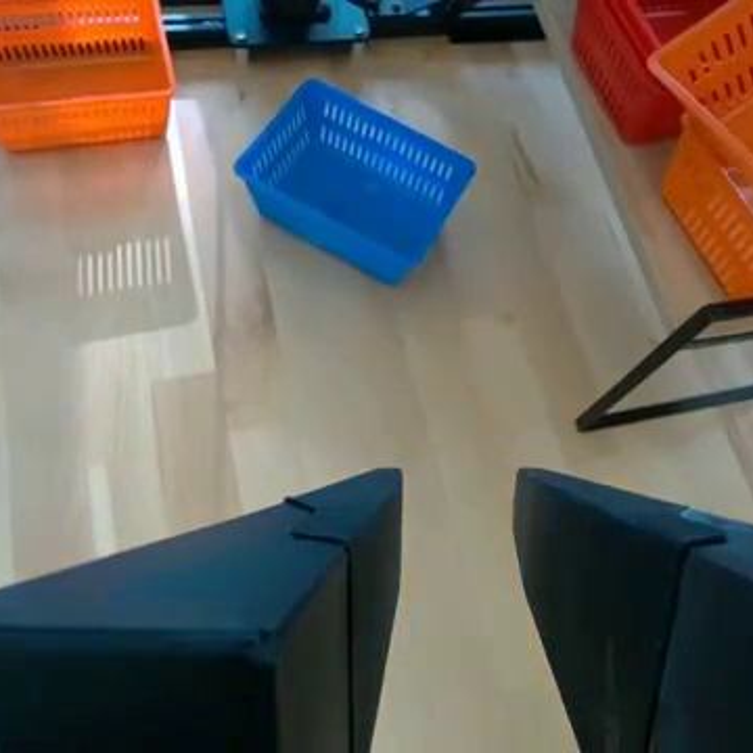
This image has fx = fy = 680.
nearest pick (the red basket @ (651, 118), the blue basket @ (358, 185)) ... The red basket.
